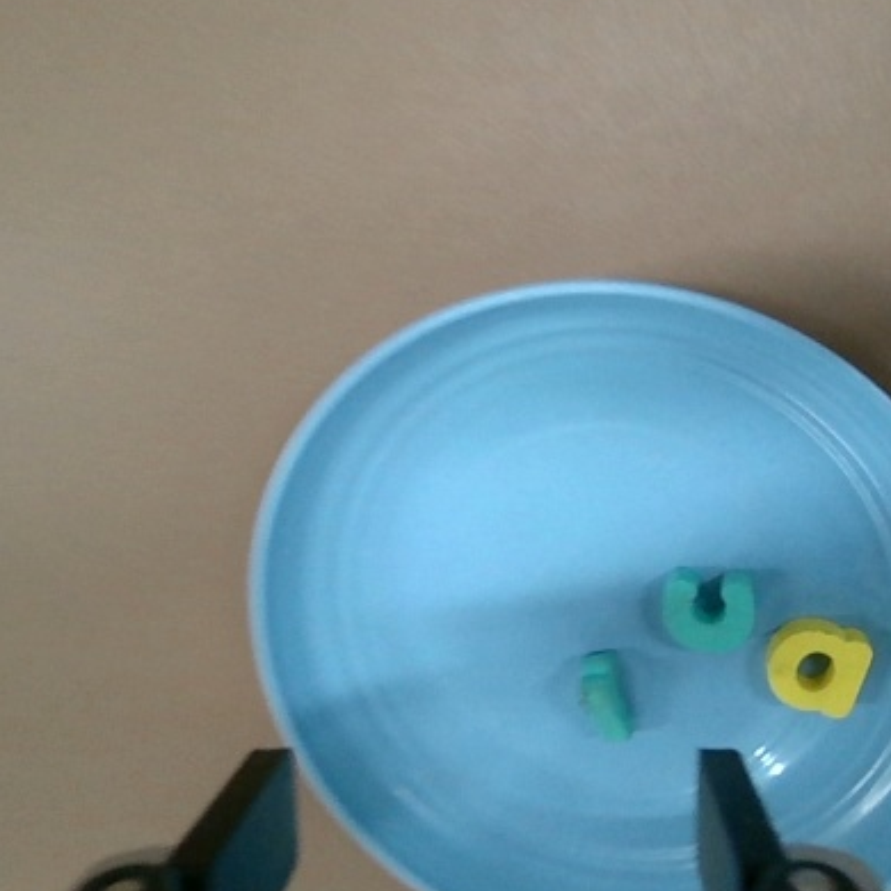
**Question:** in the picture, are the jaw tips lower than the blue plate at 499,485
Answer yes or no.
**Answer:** Yes.

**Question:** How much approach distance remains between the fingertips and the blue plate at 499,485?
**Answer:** Around 0.084 m to go.

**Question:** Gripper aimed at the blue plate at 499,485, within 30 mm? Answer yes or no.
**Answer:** no

